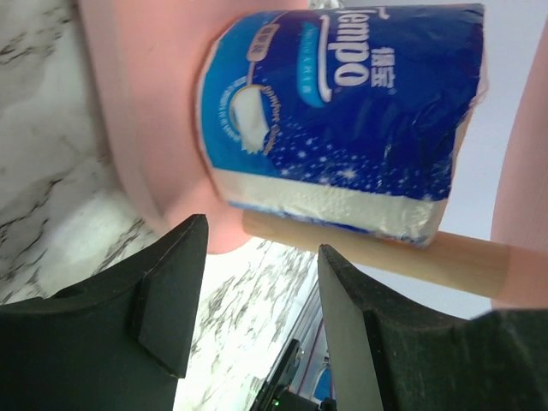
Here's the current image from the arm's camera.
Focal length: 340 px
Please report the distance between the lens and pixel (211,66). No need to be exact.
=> Roughly 146 millimeters
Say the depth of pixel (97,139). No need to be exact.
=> Roughly 145 millimeters
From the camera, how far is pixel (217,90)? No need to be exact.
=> Roughly 143 millimeters
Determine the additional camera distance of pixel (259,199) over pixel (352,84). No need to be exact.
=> Roughly 46 millimeters
